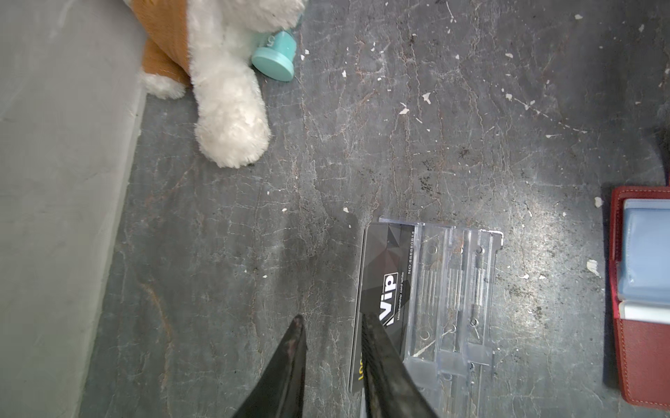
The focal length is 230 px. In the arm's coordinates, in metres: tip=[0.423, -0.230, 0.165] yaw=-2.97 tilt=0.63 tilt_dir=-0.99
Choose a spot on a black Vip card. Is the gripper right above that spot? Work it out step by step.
Black Vip card: pixel (385, 282)
Spot straight below the gripper: (372, 268)
Gap right in the image ~ 0.018 m
Gap up in the image ~ 0.009 m (as if seen from straight overhead; perspective puts the point's pixel below the landing spot)
Image right, in the arm's axes = (cos(yaw), sin(yaw)) = (cos(-2.97), sin(-2.97)) = (-0.985, -0.171)
Image up, in the arm's axes = (-sin(yaw), cos(yaw)) = (0.171, -0.985)
Move = gap right * image right + gap up * image up = 0.018 * (-0.985, -0.171) + 0.009 * (0.171, -0.985) = (-0.016, -0.012) m
Goal = tip + move = (0.423, -0.230) + (-0.016, -0.012) = (0.407, -0.242) m
Length of the move = sqrt((-0.016)**2 + (-0.012)**2) = 0.02000 m
Lined up (within 0.02 m)? 0.02000 >= 0.02, so no
